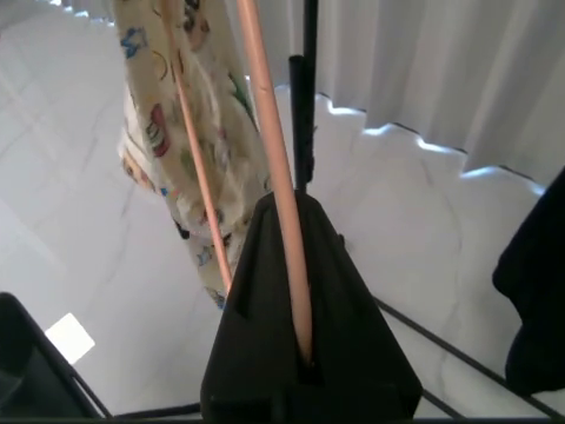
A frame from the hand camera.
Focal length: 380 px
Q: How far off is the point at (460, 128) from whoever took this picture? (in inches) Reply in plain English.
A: The estimated depth of the point at (460, 128) from the camera is 57.0 inches.
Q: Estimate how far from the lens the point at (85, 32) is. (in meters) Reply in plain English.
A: The distance between the lens and the point at (85, 32) is 2.231 meters.
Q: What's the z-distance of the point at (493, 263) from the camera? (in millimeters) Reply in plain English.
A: Along the camera's viewing axis, the point at (493, 263) is 1210 millimeters out.
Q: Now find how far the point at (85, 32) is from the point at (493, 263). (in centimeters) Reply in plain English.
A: The Euclidean distance from the point at (493, 263) to the point at (85, 32) measures 245.9 centimeters.
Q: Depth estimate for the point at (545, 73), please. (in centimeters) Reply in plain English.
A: From the lens, the point at (545, 73) is about 115.3 centimeters away.
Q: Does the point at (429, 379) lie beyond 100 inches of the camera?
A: no
